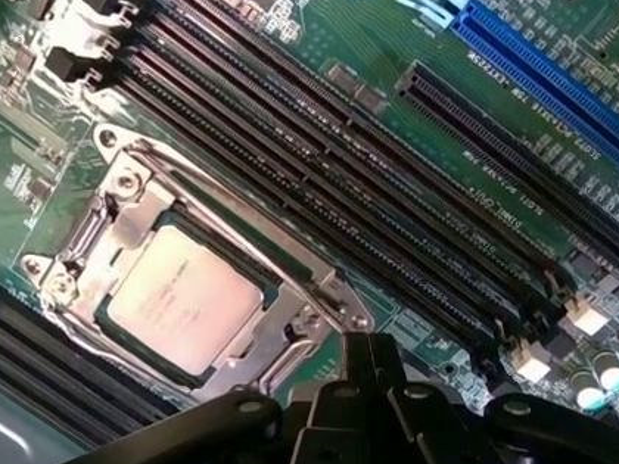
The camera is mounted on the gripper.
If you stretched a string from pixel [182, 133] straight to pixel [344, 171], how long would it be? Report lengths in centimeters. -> Approximately 4.7 centimeters.
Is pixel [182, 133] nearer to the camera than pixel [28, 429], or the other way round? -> Pixel [182, 133].
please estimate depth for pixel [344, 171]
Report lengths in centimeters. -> Approximately 15.8 centimeters.
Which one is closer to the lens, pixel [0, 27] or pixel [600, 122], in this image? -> Pixel [600, 122].
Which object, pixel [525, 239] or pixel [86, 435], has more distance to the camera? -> Pixel [86, 435].
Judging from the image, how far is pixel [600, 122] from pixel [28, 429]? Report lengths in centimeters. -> Approximately 21.9 centimeters.
